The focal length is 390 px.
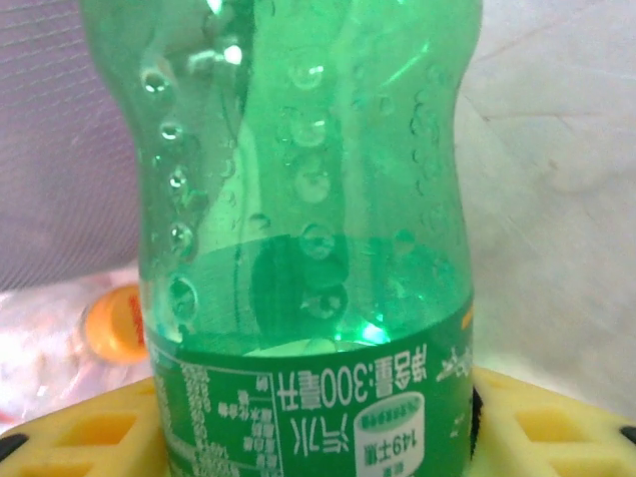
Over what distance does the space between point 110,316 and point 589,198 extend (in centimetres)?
15.2

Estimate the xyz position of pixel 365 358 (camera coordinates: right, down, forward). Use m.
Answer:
(0.007, 0.017, 0.056)

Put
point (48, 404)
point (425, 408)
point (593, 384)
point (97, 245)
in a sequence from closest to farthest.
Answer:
1. point (425, 408)
2. point (593, 384)
3. point (97, 245)
4. point (48, 404)

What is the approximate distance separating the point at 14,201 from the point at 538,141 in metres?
0.15

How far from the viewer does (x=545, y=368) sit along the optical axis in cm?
9.9

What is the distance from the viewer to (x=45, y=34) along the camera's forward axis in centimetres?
10.2

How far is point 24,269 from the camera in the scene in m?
0.14

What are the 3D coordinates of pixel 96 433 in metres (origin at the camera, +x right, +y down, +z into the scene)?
(-0.040, 0.035, 0.070)

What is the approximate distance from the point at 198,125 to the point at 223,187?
12 millimetres

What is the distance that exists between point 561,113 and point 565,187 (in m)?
0.02

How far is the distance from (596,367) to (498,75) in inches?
2.98

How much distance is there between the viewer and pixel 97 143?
0.12m

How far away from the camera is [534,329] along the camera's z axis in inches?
3.93

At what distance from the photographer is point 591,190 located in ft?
0.30

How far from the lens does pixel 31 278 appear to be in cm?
14.6

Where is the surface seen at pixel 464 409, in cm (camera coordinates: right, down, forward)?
(2.5, 2.9, 6.7)

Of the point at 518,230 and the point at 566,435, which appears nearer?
the point at 566,435

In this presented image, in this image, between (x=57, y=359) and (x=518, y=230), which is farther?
(x=57, y=359)

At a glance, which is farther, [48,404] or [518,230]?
[48,404]

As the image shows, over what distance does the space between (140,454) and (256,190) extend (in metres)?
0.05

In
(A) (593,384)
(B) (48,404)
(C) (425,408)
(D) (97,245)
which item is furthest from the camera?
(B) (48,404)

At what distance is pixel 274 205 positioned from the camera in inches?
2.40

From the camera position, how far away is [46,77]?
106mm
